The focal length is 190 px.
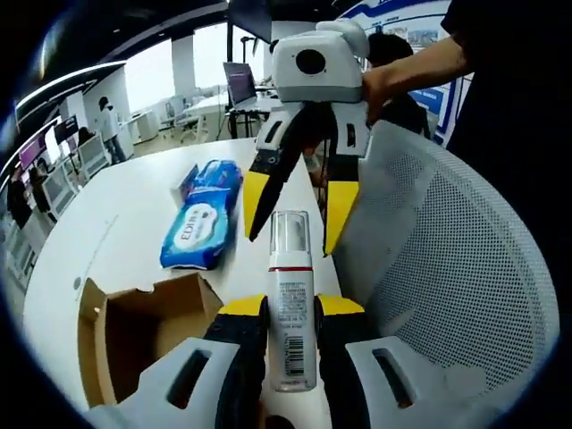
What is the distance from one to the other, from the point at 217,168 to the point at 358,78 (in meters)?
0.362

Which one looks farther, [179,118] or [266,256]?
[179,118]

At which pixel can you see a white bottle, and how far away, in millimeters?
(292, 335), 84 millimeters

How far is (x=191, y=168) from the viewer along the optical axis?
40.8cm

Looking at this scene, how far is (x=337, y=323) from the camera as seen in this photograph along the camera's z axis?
3.01 inches

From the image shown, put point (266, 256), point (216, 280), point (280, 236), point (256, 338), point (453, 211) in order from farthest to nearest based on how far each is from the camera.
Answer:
point (266, 256) > point (216, 280) > point (453, 211) > point (280, 236) > point (256, 338)

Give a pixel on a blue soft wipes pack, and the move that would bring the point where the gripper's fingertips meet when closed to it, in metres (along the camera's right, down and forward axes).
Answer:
(204,214), offset (-0.161, -0.046, 0.197)

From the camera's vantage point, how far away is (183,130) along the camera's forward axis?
120.73 inches

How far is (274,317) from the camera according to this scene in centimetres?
9.2

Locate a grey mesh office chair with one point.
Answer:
(447, 268)

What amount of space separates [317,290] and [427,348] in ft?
0.593

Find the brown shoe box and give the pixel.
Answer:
[134,331]

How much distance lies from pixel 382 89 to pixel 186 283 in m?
0.320

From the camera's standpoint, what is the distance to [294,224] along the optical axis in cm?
12.4

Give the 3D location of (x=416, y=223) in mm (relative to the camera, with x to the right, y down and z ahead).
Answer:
(154, 14, 199)

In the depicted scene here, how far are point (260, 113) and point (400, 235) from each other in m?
0.731

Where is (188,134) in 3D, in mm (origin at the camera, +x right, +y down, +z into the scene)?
(-2041, -1525, 3043)

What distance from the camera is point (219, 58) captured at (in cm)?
305.4

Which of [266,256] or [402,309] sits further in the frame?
[266,256]

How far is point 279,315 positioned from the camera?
0.092m

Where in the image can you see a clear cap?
(289, 231)

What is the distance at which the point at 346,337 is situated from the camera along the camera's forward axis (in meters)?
0.066
